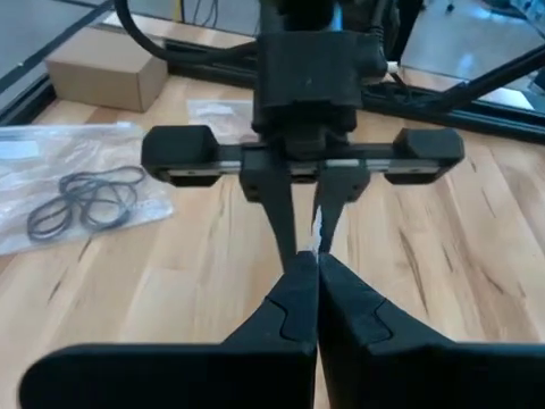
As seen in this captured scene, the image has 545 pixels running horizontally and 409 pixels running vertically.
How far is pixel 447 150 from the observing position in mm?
205

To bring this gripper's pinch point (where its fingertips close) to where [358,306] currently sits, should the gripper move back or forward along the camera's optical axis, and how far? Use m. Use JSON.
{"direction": "back", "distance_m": 0.038}

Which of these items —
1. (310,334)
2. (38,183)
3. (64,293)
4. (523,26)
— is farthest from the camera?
(523,26)

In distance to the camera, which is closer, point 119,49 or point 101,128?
point 101,128

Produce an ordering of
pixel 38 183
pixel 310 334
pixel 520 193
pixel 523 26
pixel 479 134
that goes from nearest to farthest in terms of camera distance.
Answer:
pixel 310 334, pixel 38 183, pixel 520 193, pixel 479 134, pixel 523 26

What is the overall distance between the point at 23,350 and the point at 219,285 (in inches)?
5.57

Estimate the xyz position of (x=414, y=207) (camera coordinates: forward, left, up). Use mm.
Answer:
(410, -161, -3)

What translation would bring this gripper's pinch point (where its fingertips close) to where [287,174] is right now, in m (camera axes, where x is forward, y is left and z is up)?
(0.102, 0.004, 0.037)

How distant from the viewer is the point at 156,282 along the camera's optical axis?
0.301 meters

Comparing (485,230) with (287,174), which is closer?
(287,174)

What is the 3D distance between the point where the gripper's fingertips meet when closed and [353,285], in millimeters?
28

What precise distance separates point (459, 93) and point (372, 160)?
39.1 centimetres

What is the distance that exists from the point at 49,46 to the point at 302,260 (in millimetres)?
2582

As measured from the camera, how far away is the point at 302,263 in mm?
96

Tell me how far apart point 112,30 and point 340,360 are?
0.560 metres

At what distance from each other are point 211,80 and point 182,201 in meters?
0.244

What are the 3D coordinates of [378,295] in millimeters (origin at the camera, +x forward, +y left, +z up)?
(76, -22, -19)

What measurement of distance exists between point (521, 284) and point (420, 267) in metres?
0.104

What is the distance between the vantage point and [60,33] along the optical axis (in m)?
2.257

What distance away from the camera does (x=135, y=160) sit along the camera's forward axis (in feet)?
1.298

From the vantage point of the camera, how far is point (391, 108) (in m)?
0.537

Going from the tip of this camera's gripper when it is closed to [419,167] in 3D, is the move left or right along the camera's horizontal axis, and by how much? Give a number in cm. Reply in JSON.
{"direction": "right", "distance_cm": 7.6}

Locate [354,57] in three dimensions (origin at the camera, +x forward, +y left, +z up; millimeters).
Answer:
(170, -38, 68)

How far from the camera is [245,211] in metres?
0.369

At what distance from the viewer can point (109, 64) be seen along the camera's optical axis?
43.5 centimetres

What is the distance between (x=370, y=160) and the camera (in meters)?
0.216

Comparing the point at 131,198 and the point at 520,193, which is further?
the point at 520,193
